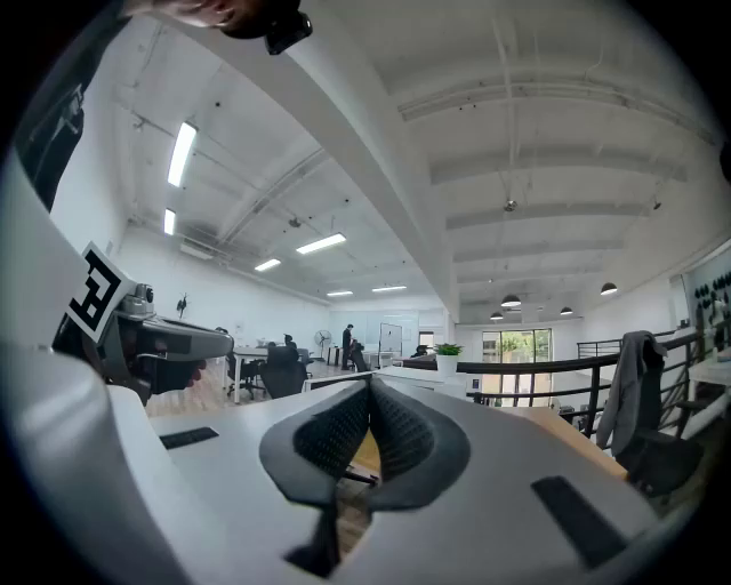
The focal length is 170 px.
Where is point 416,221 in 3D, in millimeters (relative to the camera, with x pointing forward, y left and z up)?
(1638, -488, 740)

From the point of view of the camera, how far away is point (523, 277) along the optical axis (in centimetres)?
492.3

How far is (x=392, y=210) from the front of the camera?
1.370m

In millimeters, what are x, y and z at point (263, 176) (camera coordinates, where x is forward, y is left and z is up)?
(2475, 1881, 2117)

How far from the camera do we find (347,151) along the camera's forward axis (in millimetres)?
868

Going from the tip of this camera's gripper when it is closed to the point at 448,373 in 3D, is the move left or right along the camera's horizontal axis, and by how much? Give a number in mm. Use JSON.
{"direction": "right", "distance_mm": 397}

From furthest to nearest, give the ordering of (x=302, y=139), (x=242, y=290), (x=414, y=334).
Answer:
(x=414, y=334)
(x=242, y=290)
(x=302, y=139)

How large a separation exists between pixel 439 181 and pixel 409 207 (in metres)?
1.780

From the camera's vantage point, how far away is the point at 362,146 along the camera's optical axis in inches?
32.93

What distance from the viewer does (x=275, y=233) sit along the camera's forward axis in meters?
4.533

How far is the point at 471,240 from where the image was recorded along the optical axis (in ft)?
13.976

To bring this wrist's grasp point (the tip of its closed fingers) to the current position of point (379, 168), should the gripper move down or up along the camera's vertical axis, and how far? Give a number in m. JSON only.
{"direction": "up", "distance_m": 0.869}

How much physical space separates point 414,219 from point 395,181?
431mm

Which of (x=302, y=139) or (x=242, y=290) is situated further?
(x=242, y=290)

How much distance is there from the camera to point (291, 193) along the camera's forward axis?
3095 mm

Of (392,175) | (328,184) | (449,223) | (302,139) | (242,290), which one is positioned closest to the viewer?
(392,175)

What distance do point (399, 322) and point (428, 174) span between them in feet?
17.638

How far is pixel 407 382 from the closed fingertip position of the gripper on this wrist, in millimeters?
746

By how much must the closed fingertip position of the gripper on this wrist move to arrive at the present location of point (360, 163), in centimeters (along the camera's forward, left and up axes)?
(84.7, 4.2, 88.7)

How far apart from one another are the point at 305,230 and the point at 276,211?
3.046 feet

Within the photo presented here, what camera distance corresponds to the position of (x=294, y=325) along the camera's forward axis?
21.752 feet

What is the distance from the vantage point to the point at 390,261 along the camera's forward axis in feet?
19.827

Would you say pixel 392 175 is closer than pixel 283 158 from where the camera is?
Yes

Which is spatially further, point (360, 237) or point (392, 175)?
point (360, 237)

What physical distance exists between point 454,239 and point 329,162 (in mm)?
3633

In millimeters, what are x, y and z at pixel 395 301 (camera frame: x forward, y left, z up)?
(7076, -1147, -283)

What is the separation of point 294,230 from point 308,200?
1.339 meters
